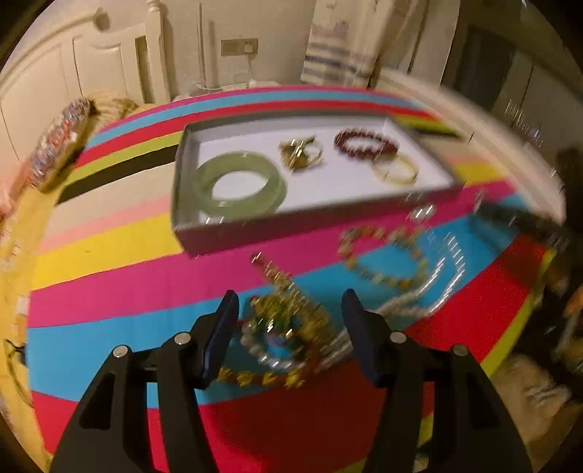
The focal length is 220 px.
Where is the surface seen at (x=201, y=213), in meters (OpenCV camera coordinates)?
(-0.069, -0.020, 0.166)

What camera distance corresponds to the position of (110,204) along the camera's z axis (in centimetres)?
18.3

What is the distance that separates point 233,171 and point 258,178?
0.03 metres

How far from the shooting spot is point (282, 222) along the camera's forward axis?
0.15 metres

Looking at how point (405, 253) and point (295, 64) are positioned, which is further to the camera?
point (295, 64)

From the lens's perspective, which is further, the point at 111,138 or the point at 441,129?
the point at 441,129

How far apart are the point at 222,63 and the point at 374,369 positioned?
46.89 inches

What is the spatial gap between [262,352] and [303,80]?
97.9 centimetres

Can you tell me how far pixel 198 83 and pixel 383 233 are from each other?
1.10 meters

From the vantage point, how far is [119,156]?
23.8 centimetres

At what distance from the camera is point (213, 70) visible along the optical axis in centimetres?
80.2

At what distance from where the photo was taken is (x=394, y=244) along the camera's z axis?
173 mm

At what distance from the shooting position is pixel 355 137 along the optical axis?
0.27m

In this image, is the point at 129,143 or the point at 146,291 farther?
the point at 129,143

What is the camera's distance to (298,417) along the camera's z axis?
97mm

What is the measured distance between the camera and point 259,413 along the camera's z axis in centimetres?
9.8

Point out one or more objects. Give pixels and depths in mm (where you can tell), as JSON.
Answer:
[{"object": "coloured bead bracelet", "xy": [383, 255]}, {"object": "gold ring", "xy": [301, 153]}, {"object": "green jade bangle", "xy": [239, 184]}, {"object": "grey box", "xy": [292, 227], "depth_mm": 163}, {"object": "gold bangle", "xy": [395, 170]}, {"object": "gold brooch", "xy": [292, 309], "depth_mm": 131}]

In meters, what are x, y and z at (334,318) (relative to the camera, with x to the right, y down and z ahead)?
(0.028, 0.051, 0.135)
